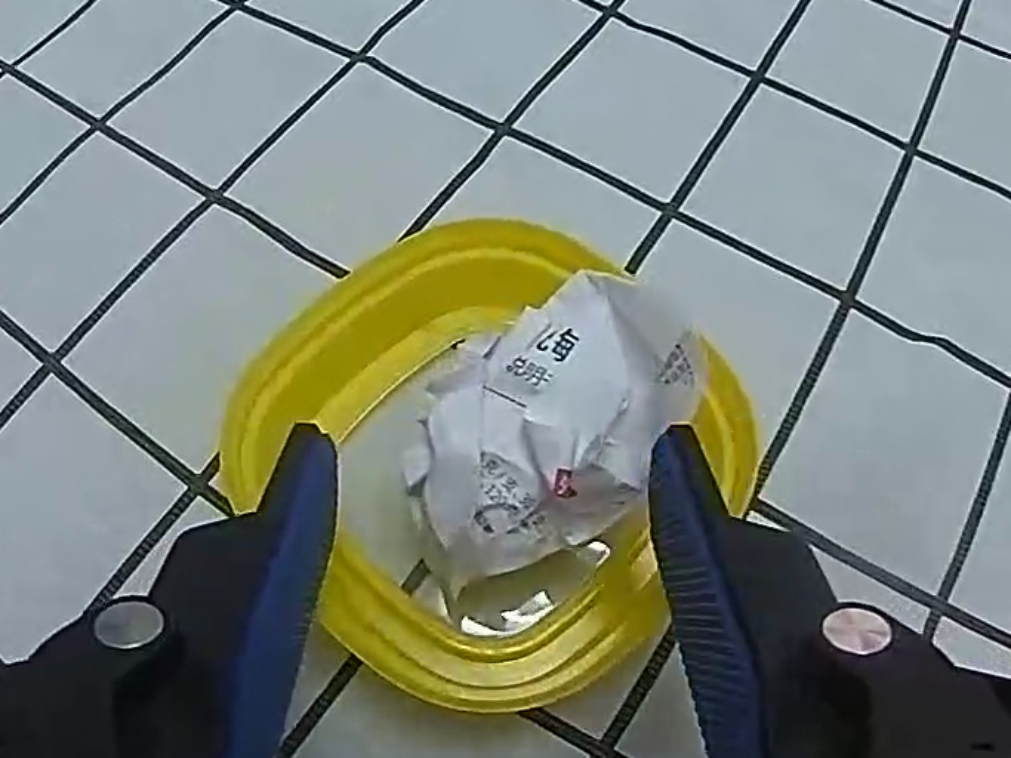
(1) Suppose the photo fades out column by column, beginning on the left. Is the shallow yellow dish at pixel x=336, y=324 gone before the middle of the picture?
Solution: Yes.
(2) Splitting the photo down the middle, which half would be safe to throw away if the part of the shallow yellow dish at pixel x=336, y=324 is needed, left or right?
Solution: Right.
